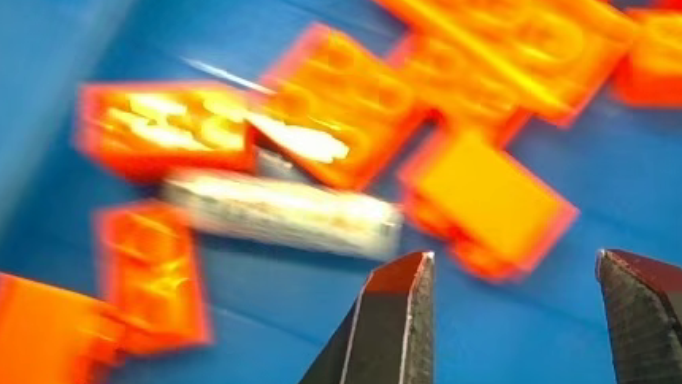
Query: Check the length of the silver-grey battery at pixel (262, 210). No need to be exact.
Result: Roughly 6 cm at its longest.
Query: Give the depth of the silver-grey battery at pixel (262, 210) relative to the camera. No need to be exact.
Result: The silver-grey battery at pixel (262, 210) sits about 14 cm away.
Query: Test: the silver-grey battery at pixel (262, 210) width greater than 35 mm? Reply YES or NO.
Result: NO
